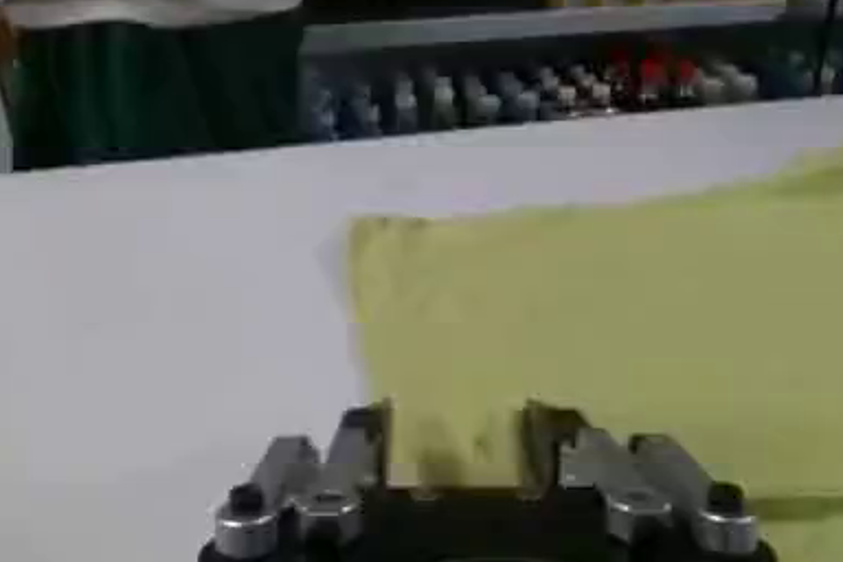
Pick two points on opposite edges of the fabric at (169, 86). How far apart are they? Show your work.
True span ≈ 30.9 cm
Endpoints: (20, 100), (297, 75)
Span in the image = √((297 - 20)² + (100 - 75)²) = 278 px
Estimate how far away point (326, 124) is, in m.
1.264
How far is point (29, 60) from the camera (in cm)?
77.9
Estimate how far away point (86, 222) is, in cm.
41.8
